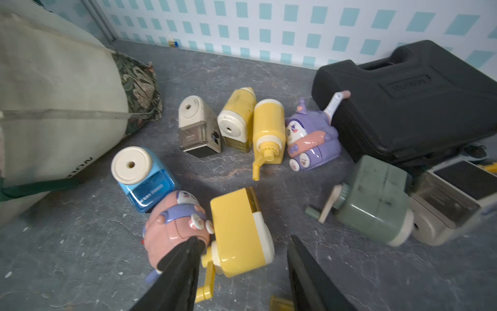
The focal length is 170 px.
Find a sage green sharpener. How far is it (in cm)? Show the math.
Pixel: (368, 202)
Edge pixels: (361, 233), (385, 162)
Span in pixels = sqrt((385 - 361)^2 + (233 - 162)^2) = 75 px
Actual span: about 8.4 cm
Depth = focal length * actual span / span in pixels = 170 * 8.4 / 75 = 19.0 cm
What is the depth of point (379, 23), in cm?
35.3
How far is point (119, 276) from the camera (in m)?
0.232
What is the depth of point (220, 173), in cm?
27.7
